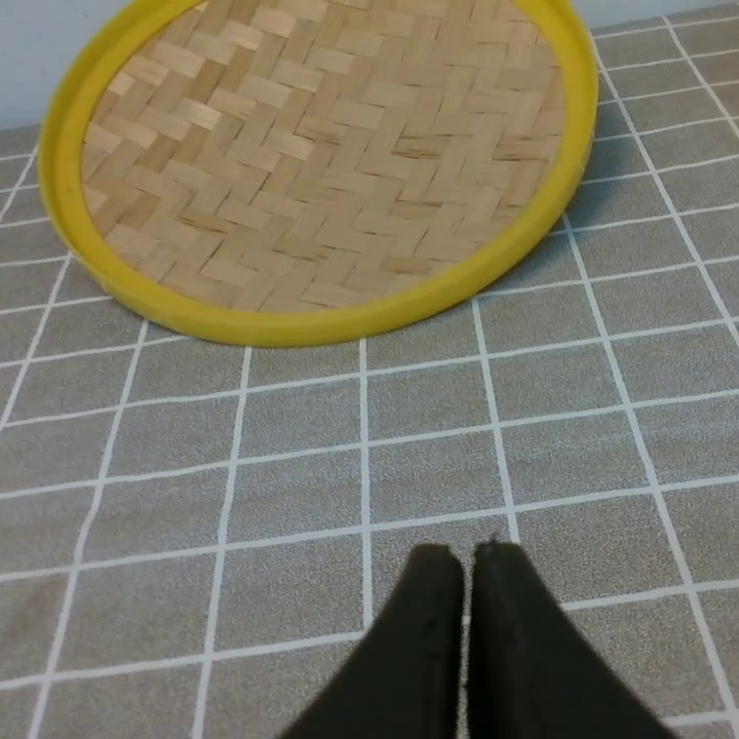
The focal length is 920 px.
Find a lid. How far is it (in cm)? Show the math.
Location: (319, 163)
Opposite edges: (39, 173), (583, 173)
Size in pixels = 583 − 39 = 544 px
True size ≈ 25.3 cm
Distance = focal length × true size ÷ size in pixels = 920 × 25.3 ÷ 544 = 42.8 cm
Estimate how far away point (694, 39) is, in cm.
54.8
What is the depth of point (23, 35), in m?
0.548
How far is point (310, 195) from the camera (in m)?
0.437
